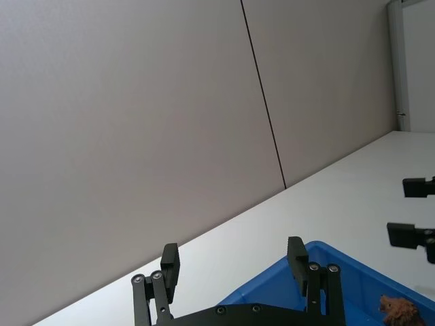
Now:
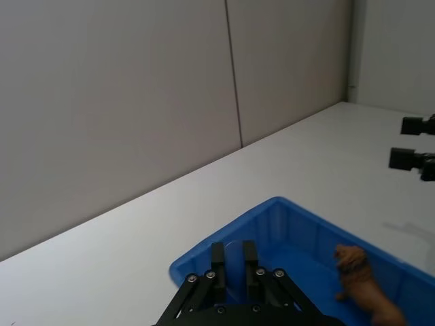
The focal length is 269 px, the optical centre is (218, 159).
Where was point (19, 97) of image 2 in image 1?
[80, 160]
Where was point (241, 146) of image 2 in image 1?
[285, 187]
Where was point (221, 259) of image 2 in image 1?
moved
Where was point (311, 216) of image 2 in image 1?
[352, 262]
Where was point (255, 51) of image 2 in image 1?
[288, 94]
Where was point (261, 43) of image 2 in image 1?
[293, 85]
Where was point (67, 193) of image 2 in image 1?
[119, 242]
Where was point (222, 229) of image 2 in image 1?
[256, 277]
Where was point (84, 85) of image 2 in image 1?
[131, 144]
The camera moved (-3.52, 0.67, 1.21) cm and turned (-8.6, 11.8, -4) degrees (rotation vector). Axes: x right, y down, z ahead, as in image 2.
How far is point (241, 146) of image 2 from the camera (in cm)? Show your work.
In image 1: (285, 187)
Lens distortion: small
Without the rotation = (285, 187) rotated by (8.6, -11.8, 4) degrees = (227, 149)
Disparity in x = 227 - 241 = -14 px
Pixels from centre = 227 - 218 = 9 px
Depth = (focal length * move right - pixels from centre * move ahead) / disparity = (269 * (-3.52) - 9 * 1.21) / (-14) = (-946.88 - 10.89) / (-14) = -957.77 / (-14) = 68.4 cm
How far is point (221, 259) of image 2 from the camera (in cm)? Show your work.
In image 1: it moved, so can't triangulate
Estimated depth ~ 15.7 cm
